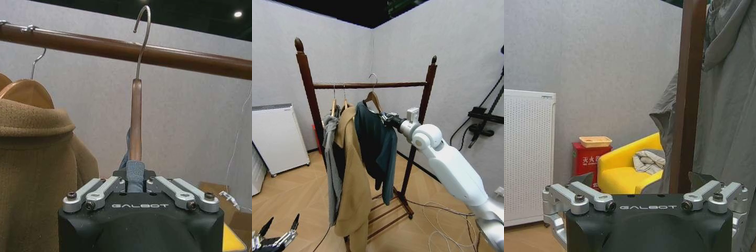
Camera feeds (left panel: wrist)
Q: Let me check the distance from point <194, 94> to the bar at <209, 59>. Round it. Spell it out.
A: One hundred eighty centimetres
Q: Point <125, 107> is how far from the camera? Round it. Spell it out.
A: One hundred ninety-seven centimetres
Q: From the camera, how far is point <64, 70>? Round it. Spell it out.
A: One hundred ninety-two centimetres
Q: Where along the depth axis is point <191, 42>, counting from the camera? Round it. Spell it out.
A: One hundred ninety-three centimetres
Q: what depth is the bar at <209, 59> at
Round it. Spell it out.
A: Twenty-seven centimetres
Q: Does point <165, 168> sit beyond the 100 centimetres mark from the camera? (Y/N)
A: Y
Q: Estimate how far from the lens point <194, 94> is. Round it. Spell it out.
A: One hundred ninety-seven centimetres
